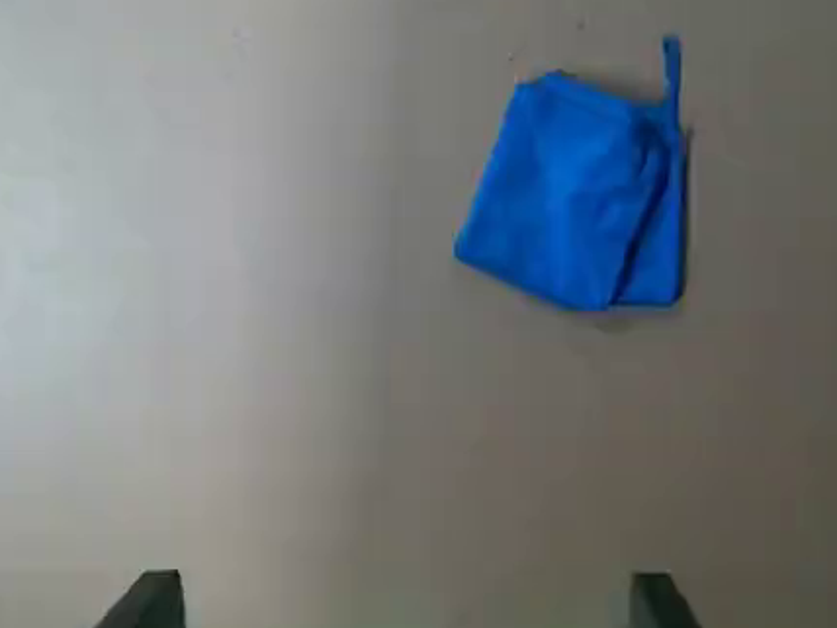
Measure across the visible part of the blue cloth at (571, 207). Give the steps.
Actual size ≈ 16.1 cm
Endpoints: (571, 77), (571, 308)
Apparent size = 308 − 77 = 231 px
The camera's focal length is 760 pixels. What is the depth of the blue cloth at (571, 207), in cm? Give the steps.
Depth = focal length × actual size ÷ apparent size = 760 × 16.1 ÷ 231 = 53.0 cm
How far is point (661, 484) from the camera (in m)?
0.612
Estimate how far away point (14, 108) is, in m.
0.532
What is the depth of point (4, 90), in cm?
52.9
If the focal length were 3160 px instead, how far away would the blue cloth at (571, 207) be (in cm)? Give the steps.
Depth = focal length × actual size ÷ apparent size = 3160 × 16.1 ÷ 231 = 220.2 cm
